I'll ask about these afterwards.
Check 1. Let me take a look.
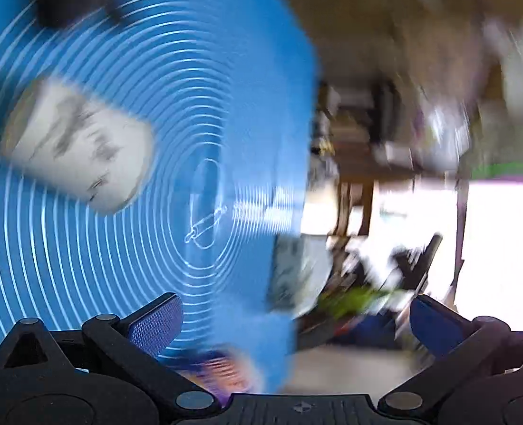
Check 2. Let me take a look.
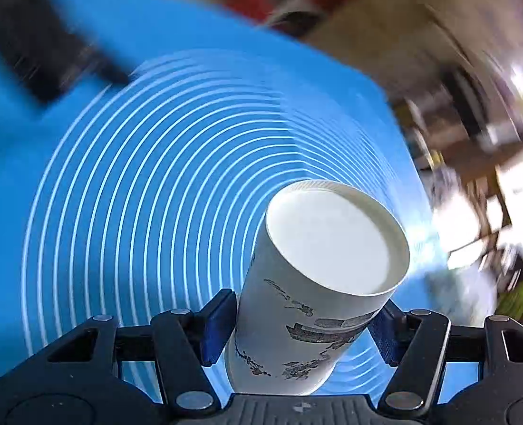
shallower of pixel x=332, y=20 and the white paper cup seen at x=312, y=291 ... The white paper cup seen at x=312, y=291.
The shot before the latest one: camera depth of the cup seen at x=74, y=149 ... 16 centimeters.
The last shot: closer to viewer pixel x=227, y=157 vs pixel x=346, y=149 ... Pixel x=227, y=157.
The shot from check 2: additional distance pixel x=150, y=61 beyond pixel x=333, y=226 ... 16 centimeters.
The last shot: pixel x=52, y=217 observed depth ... 18 centimeters.
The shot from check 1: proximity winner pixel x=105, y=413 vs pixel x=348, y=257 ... Pixel x=105, y=413.
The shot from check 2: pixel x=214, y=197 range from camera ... 27 centimeters.
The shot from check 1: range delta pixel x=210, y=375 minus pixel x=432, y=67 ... -56 centimeters.
